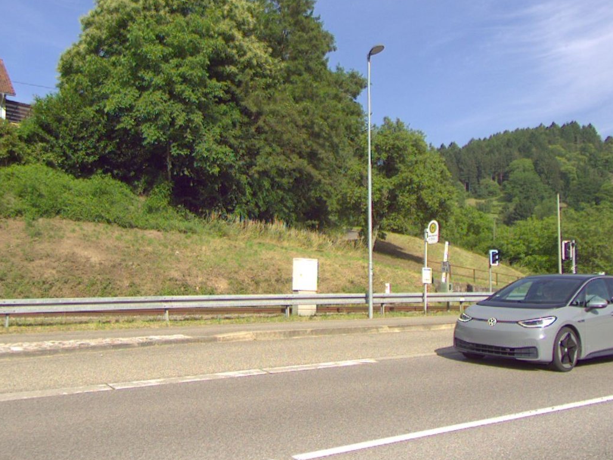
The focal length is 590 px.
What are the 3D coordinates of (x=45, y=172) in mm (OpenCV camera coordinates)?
(-13272, -2851, 28460)

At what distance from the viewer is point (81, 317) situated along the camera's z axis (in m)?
13.7

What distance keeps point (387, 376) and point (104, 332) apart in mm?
6108

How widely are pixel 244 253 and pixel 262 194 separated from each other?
773cm

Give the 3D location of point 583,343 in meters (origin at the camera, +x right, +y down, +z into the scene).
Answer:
(4.50, 1.83, 10.50)

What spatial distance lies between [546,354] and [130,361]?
7.39 m

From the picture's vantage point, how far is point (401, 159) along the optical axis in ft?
131

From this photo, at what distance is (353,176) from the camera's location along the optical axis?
41114 mm

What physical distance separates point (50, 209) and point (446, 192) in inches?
973

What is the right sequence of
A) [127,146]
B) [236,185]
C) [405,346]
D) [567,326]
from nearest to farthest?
[567,326] → [405,346] → [127,146] → [236,185]

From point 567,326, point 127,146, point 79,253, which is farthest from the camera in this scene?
point 127,146

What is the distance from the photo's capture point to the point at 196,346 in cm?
1057

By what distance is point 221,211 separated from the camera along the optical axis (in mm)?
35715

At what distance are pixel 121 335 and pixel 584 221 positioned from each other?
270 ft

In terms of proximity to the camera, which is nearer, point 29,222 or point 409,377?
point 409,377

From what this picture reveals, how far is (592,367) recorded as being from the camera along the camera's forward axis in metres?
10.2

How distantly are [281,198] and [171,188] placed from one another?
6892 mm

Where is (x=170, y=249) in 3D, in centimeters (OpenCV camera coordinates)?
(-635, 87, 2673)

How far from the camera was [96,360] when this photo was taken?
8666 millimetres

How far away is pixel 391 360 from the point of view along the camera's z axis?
10058 mm

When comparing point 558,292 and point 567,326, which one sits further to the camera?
point 558,292

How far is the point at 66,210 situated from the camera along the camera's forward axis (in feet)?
84.8

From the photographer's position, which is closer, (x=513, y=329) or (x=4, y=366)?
(x=4, y=366)
